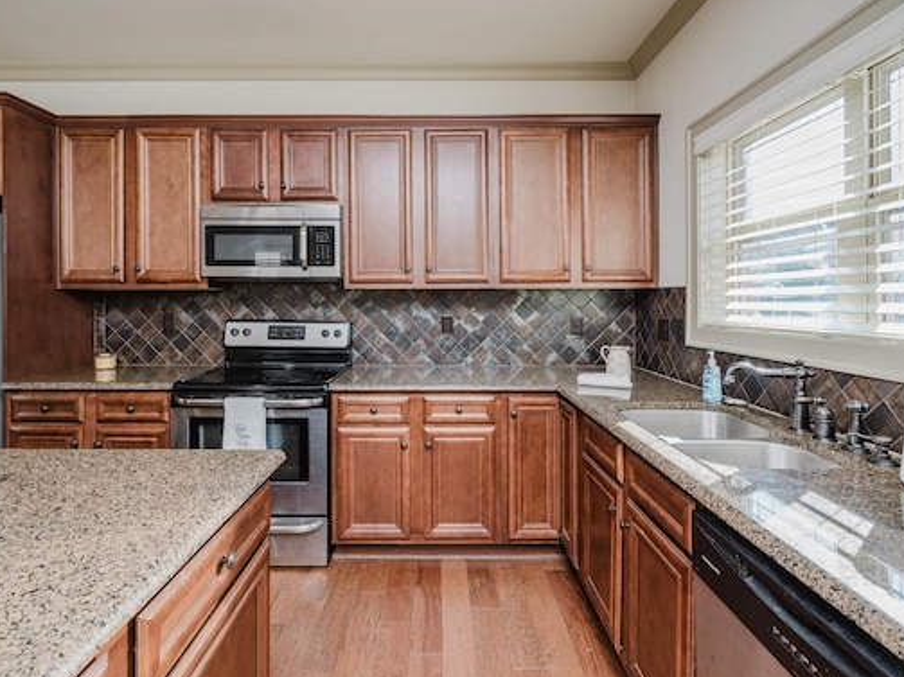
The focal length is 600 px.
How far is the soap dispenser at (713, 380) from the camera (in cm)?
238.5
